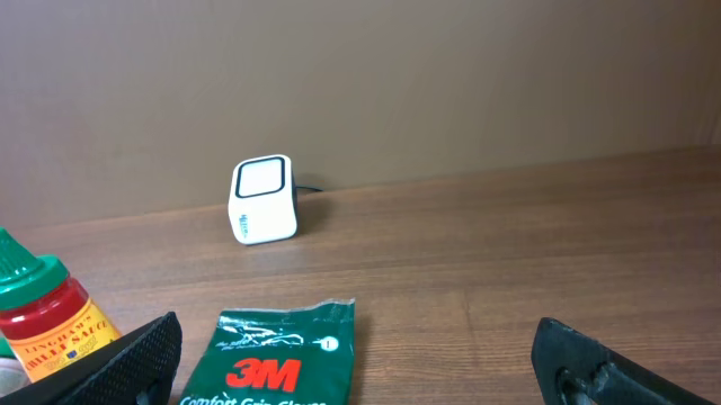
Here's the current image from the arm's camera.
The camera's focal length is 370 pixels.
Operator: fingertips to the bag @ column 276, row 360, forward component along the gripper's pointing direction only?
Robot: 14.9 cm
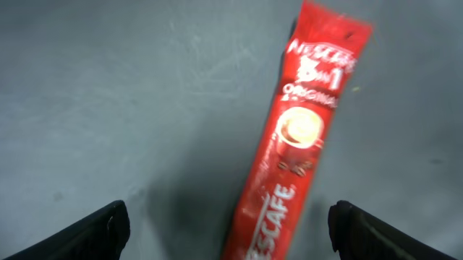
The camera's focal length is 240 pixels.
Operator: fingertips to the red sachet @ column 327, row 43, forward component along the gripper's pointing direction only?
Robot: 3.1 cm
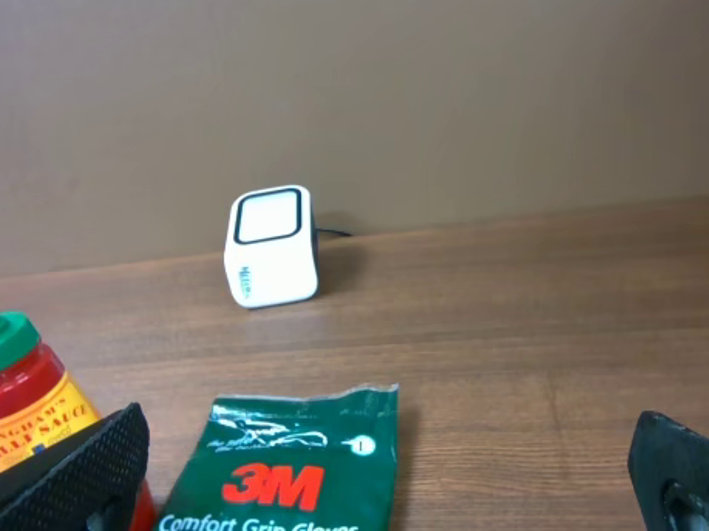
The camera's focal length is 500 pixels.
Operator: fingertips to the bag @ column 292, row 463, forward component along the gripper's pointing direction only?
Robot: 15.2 cm
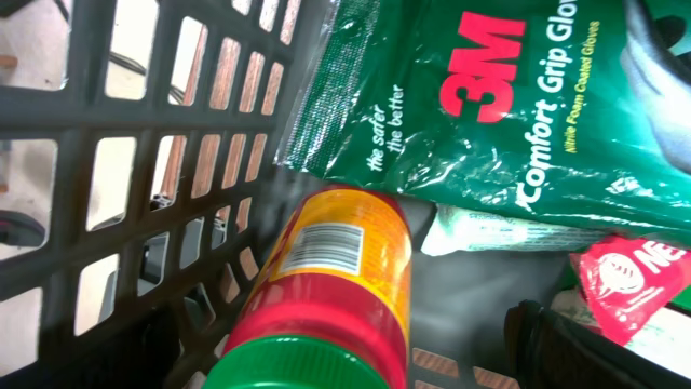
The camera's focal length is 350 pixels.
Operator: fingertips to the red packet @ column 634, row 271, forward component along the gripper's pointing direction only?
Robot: 3.4 cm
